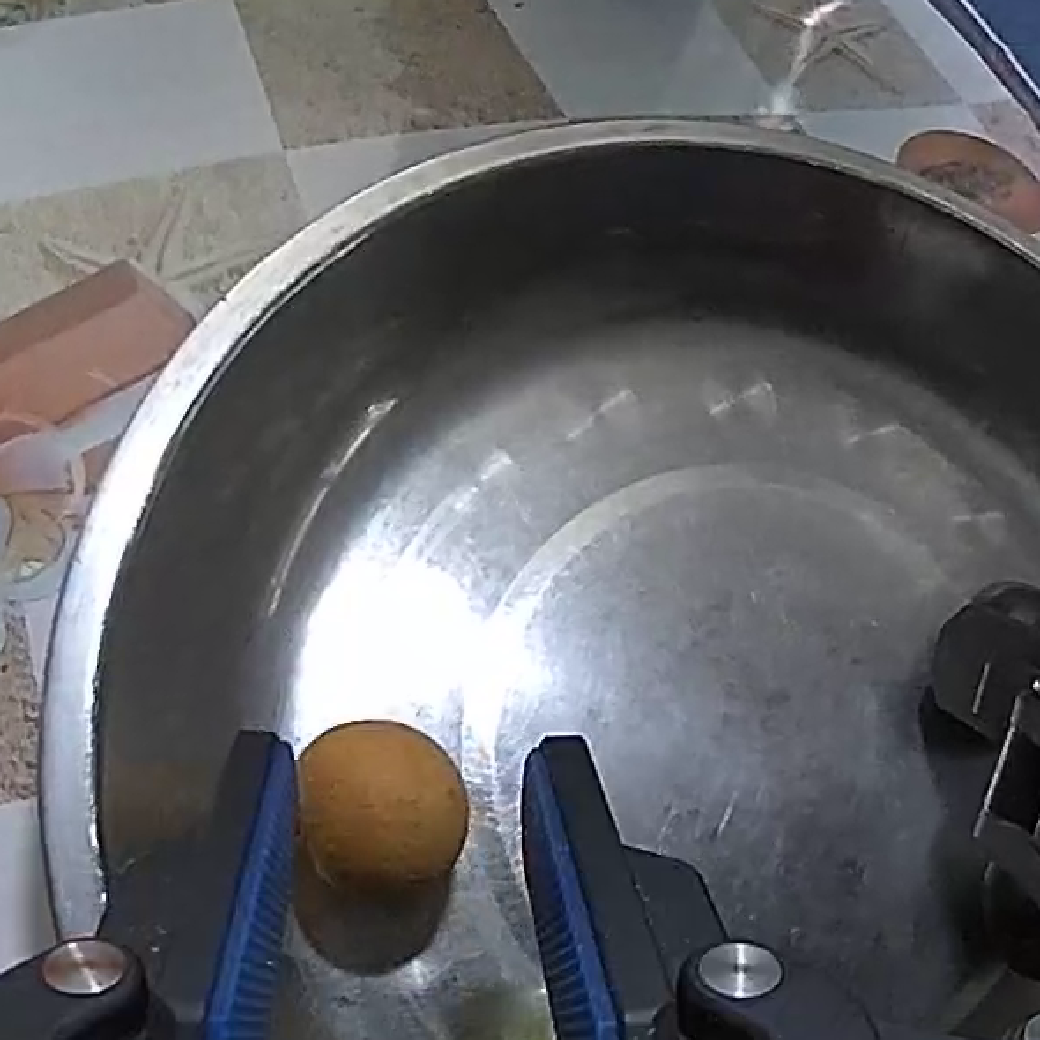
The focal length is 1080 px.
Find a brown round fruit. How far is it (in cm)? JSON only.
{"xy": [383, 799], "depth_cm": 13.7}
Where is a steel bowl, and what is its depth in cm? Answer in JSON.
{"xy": [638, 434], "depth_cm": 20.0}
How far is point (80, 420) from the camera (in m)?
0.188
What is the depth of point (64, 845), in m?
0.123
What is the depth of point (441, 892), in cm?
15.6
